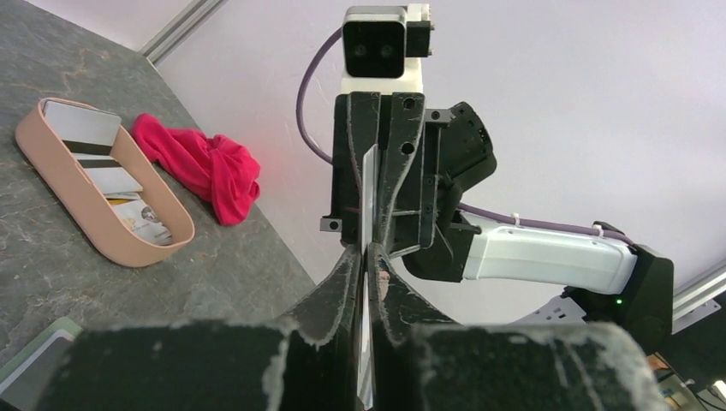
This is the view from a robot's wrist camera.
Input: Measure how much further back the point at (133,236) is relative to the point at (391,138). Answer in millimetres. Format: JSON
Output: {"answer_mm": 113}
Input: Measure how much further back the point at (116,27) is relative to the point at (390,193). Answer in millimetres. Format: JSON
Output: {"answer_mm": 471}
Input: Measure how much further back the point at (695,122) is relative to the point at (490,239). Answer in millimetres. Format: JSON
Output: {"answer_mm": 289}
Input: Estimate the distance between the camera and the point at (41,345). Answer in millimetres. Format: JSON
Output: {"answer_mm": 256}
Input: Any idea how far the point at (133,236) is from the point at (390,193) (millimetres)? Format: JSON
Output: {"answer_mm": 273}
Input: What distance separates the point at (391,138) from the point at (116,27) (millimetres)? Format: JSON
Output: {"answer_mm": 707}
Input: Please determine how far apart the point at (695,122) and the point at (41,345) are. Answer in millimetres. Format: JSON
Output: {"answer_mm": 918}
